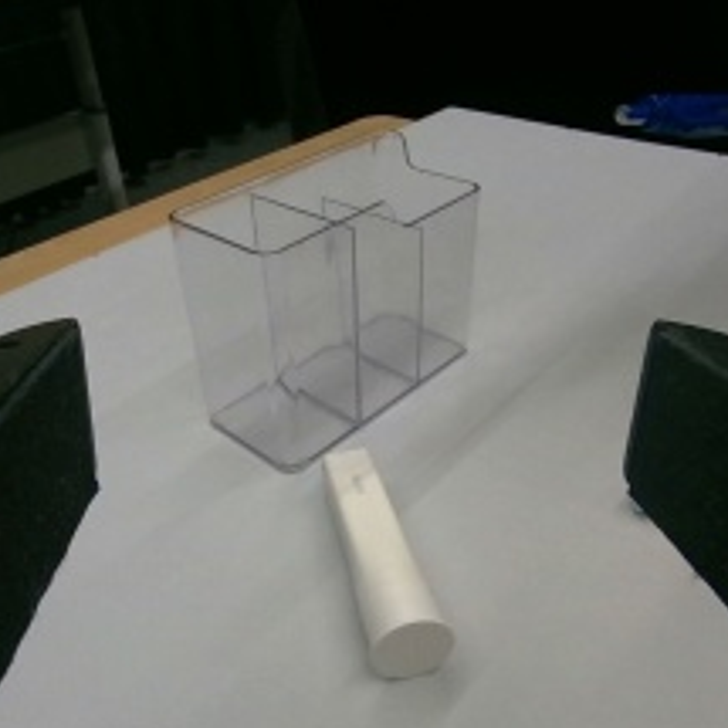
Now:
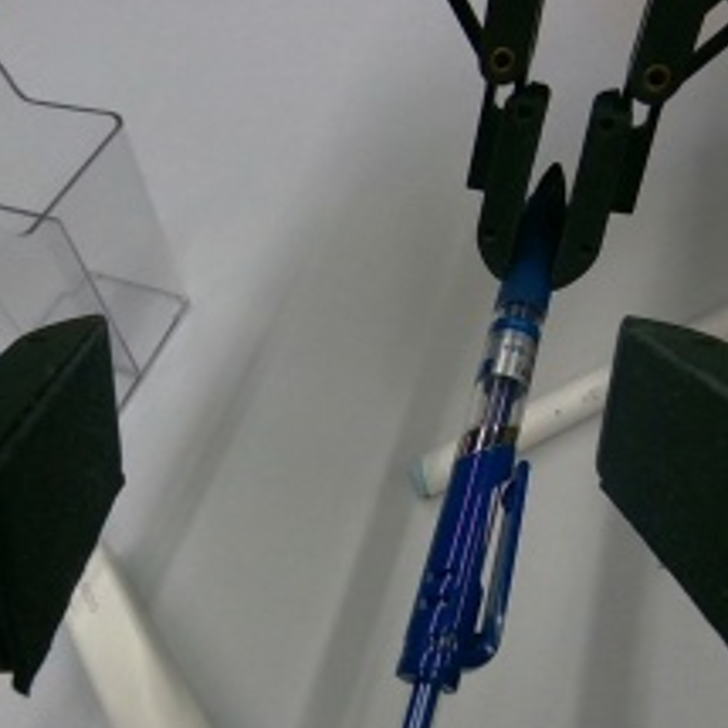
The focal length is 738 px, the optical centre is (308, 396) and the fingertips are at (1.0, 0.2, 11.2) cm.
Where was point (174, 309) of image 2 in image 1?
[454, 352]
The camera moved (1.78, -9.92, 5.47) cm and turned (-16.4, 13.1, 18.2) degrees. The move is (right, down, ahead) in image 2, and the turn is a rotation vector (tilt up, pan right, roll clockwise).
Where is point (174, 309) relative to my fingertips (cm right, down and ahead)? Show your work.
In image 1: (454, 352)
Lens distortion: small
Corrected for the turn = (454, 352) rotated by (16.4, -13.1, -18.2) degrees = (232, 116)
Shift in y = 116 - 309 = -193 px
Pixels from centre = 116 - 396 = -280 px
Depth = (focal length × move down - pixels from centre × move ahead) / shift = (738 × (-9.92) - (-280) × 5.47) / (-193) = (-7320.96 - (-1531.6)) / (-193) = -5789.36 / (-193) = 30.0 cm
Right of the camera = (x - centre x) × depth / focal length = (174 - 308) × 30.0 / 738 = -5.4 cm
Down from the camera = (y - centre y) × depth / focal length = (309 - 396) × 30.0 / 738 = -3.5 cm
From the fingertips = (right, down, depth) - fingertips = (-5.4, -3.5, 30.0) - (1.0, 0.2, 11.2) = (-6.4, -3.7, 18.8) cm
Between the fingers? no
